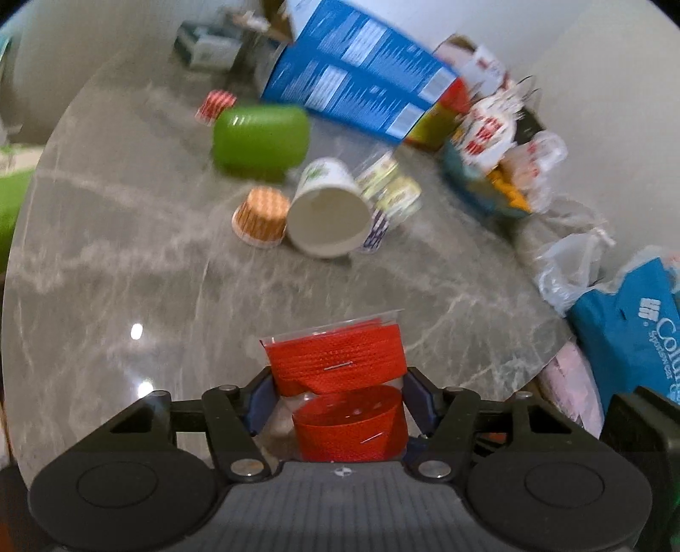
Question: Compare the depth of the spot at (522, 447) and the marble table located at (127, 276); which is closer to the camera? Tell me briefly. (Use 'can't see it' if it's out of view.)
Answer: Looks like the spot at (522, 447).

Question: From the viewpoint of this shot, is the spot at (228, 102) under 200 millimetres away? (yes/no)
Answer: no

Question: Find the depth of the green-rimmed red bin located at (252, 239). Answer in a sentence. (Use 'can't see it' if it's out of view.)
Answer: can't see it

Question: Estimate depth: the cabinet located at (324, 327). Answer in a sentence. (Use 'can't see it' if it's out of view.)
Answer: can't see it

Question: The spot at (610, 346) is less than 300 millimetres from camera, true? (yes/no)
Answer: no

